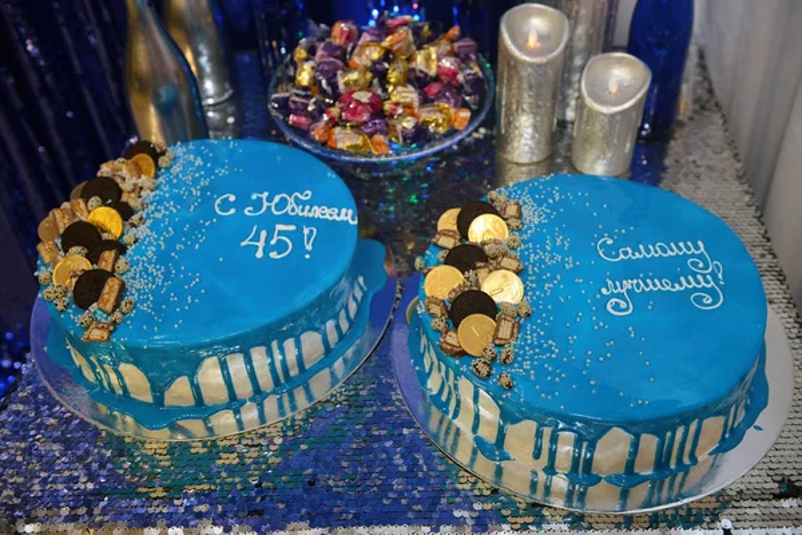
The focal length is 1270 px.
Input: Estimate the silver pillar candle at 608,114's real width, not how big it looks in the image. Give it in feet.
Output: 0.2 feet.
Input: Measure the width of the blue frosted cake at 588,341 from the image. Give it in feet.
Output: 1.0 feet.
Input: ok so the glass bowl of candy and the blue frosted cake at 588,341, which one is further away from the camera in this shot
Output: The glass bowl of candy.
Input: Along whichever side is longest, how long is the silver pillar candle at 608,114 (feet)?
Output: 0.4 feet.
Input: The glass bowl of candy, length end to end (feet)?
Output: 0.8 feet.
